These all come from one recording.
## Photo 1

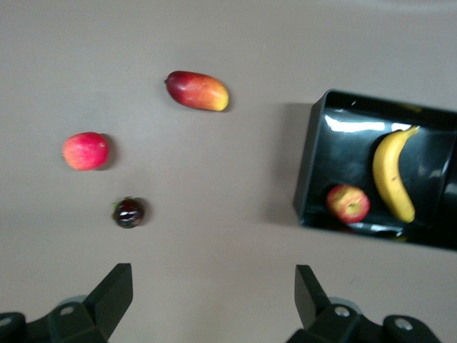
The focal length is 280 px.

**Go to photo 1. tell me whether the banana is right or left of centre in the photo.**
right

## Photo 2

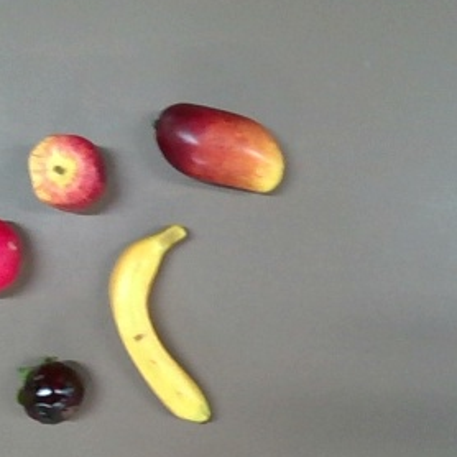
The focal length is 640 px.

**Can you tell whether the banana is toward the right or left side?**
left

